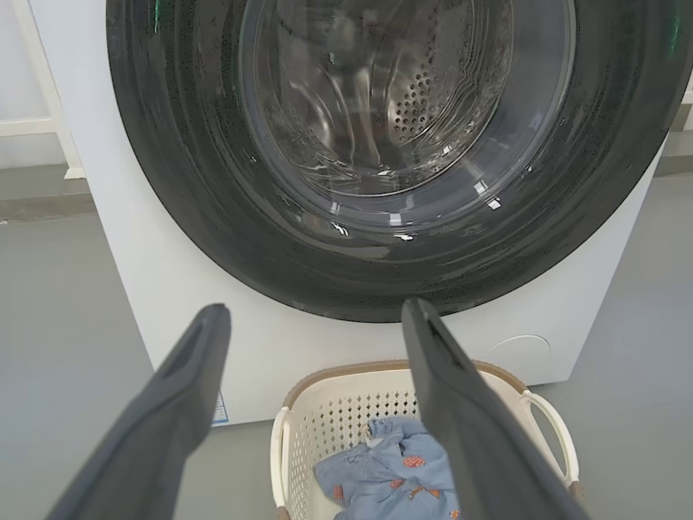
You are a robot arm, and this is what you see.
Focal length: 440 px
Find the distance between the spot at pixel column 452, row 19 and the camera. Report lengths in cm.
38.5 centimetres
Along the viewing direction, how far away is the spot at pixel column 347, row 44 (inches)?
15.4 inches
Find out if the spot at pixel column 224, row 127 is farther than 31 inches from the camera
no
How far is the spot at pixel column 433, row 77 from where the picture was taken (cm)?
42.2 centimetres
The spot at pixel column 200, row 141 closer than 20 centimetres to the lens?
no
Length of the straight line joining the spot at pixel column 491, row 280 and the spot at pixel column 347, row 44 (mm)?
274 millimetres
